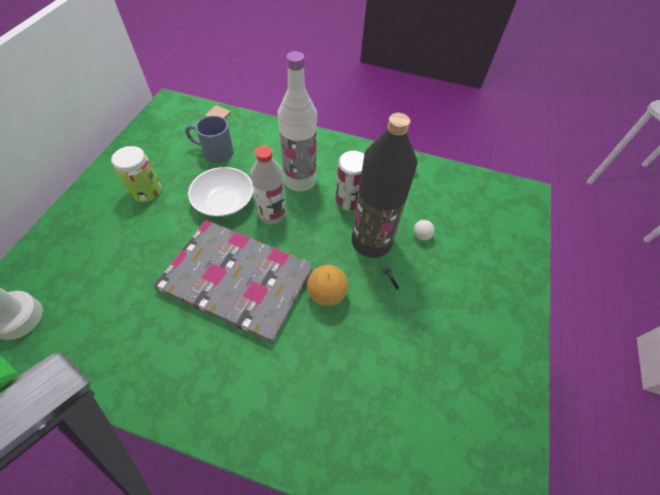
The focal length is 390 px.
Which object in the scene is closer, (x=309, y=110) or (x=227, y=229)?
(x=309, y=110)

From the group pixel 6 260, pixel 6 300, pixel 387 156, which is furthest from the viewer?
pixel 6 260

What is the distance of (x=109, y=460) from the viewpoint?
12.86 inches

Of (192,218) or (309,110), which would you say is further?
(192,218)

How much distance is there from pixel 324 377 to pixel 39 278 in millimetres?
577

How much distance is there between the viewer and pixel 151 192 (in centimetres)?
83.6

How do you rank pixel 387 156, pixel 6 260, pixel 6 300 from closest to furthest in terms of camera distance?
pixel 387 156, pixel 6 300, pixel 6 260

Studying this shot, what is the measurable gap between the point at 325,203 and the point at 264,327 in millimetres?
322

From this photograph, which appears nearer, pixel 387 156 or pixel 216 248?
pixel 387 156

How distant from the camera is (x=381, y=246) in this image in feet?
2.51

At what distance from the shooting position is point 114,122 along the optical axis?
1.02 meters

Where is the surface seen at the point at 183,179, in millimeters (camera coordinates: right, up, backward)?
(-340, 156, -894)

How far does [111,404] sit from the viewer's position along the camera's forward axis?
625 mm

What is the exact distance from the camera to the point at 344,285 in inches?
27.51

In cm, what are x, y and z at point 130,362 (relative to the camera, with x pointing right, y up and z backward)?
(-34.2, -19.7, -66.3)

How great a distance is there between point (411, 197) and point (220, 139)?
0.46m

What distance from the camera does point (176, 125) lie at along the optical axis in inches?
39.18

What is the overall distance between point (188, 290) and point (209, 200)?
0.759 ft

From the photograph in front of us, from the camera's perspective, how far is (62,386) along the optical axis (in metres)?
0.33

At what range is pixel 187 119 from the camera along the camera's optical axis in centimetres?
101.0

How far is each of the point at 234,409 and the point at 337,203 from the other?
46.3cm

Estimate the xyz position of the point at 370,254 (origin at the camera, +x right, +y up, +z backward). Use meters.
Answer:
(0.083, -0.014, -0.787)

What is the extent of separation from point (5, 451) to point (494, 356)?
674mm
